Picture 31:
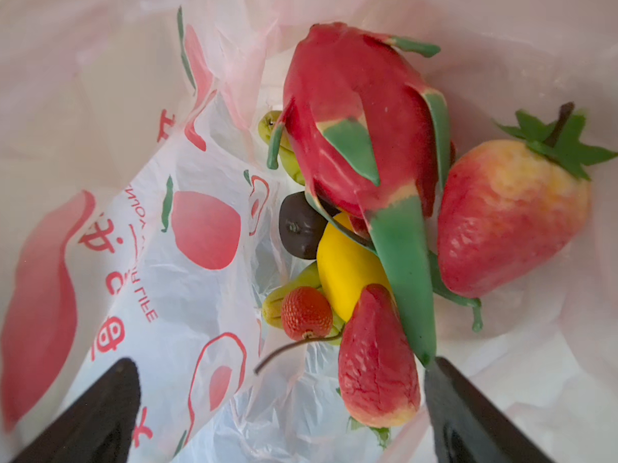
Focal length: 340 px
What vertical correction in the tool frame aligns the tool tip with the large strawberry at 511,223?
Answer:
up 10 mm
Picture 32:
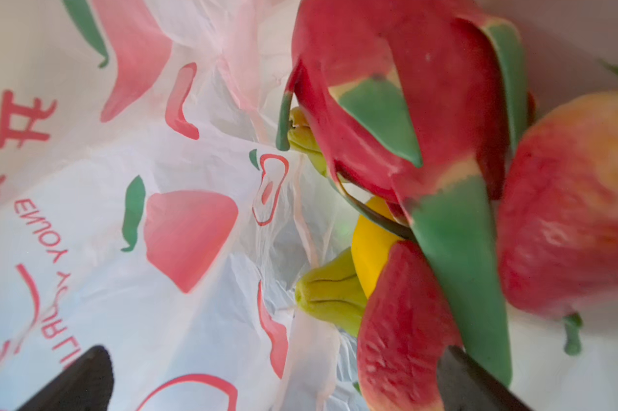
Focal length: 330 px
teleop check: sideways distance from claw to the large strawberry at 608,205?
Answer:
right 91 mm
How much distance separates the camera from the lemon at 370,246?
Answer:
approx. 194 mm
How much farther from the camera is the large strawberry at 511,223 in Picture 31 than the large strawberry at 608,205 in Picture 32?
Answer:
53 mm
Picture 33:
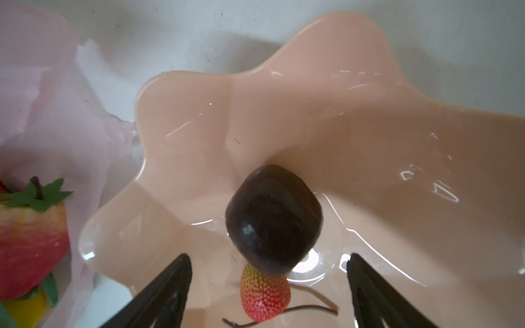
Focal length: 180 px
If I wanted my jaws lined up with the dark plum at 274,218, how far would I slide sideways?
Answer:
right 5 mm
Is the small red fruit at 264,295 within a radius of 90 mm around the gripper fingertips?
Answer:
yes
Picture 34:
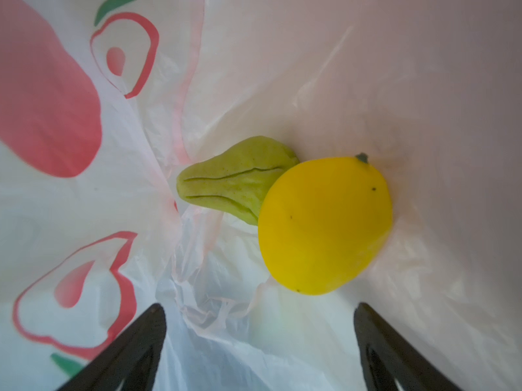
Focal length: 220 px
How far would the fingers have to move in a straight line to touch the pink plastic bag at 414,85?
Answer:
approx. 122 mm
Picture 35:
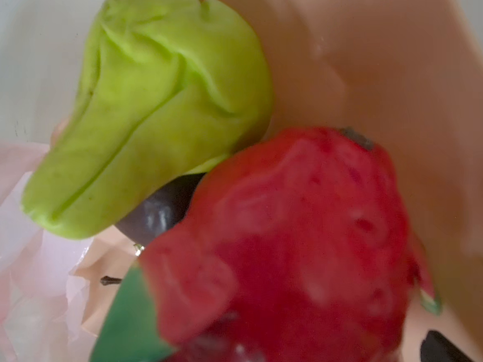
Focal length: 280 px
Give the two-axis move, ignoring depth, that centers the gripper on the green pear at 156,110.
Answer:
left 38 mm and up 68 mm
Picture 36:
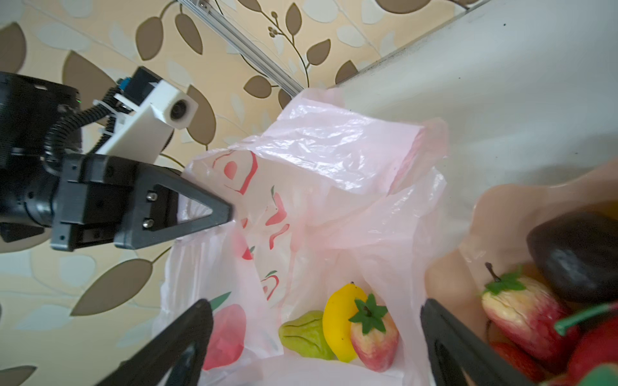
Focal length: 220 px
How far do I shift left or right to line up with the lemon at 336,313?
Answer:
right 31 mm
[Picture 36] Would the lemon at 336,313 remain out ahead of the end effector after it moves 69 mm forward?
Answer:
yes
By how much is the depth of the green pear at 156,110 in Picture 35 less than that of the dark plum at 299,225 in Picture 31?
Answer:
206 mm
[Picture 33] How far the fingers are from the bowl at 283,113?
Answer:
approx. 79 mm
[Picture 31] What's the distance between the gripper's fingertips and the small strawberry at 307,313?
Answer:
approx. 178 mm
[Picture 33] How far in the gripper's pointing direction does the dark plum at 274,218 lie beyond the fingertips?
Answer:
approx. 15 mm
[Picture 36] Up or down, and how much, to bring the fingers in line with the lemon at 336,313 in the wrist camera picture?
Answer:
down 181 mm
